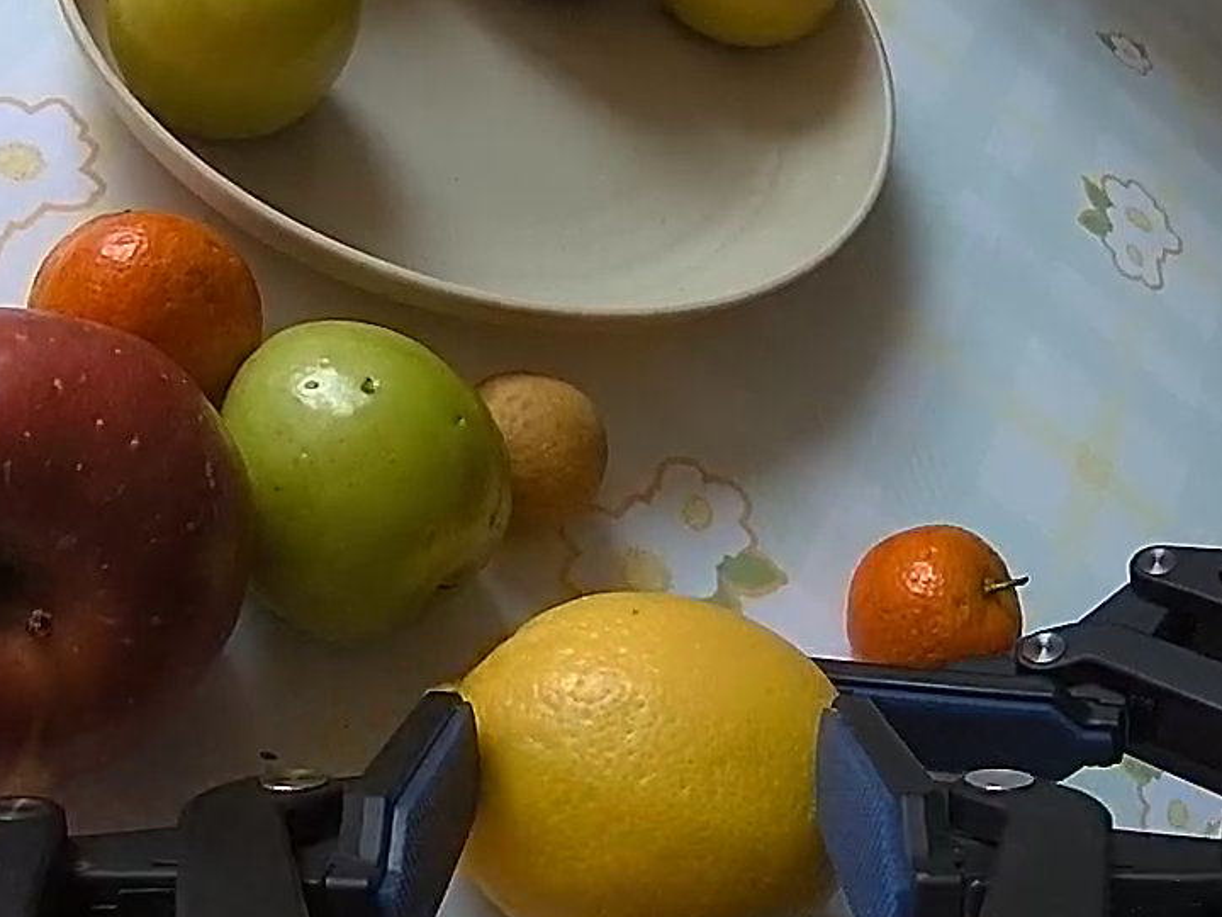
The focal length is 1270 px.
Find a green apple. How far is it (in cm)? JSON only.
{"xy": [369, 474], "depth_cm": 17.5}
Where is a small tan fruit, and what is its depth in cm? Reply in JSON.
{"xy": [554, 442], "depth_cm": 21.2}
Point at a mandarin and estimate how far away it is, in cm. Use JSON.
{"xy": [934, 593], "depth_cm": 22.5}
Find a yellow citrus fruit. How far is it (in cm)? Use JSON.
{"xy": [645, 773], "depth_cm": 14.9}
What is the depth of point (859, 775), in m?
0.126
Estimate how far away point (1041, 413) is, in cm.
30.2
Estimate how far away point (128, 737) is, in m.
0.148
